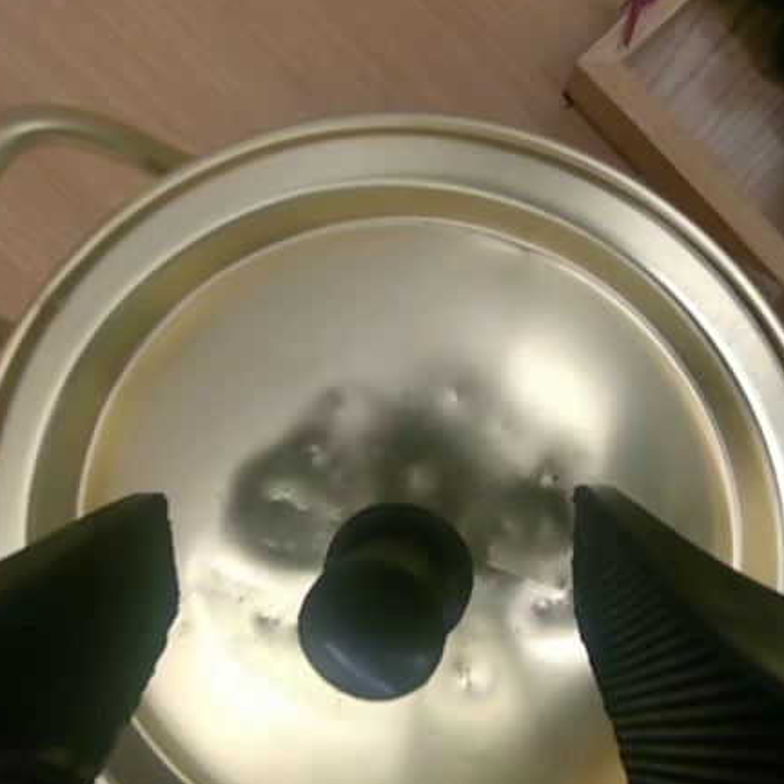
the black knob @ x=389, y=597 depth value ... 10.8 cm
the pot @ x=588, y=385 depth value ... 13.4 cm
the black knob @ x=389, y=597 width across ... 2.3 cm
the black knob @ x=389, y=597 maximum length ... 3.3 cm
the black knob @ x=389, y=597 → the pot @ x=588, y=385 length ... 5.4 cm
